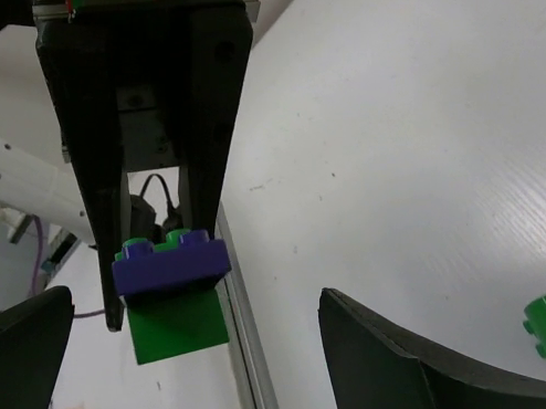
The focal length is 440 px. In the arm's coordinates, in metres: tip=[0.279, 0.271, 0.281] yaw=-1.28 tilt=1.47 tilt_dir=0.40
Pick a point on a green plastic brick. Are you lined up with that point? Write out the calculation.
Green plastic brick: pixel (182, 325)
Going straight down, the gripper lands at: (193, 295)
Offset right in the image ≈ -0.001 m
Offset up in the image ≈ -0.011 m
Image right, in the arm's axes = (cos(yaw), sin(yaw)) = (cos(-1.28), sin(-1.28)) = (0.287, -0.958)
Image up, in the arm's axes = (-sin(yaw), cos(yaw)) = (0.958, 0.287)
Move = offset right × image right + offset up × image up = -0.001 × (0.287, -0.958) + (-0.011) × (0.958, 0.287) = (-0.011, -0.002) m
New position = tip + move = (0.279, 0.271) + (-0.011, -0.002) = (0.268, 0.269) m
Distance to move = √((-0.011)² + (-0.002)²) = 0.011 m
Lined up (within 0.02 m)? 0.011 < 0.02, so yes
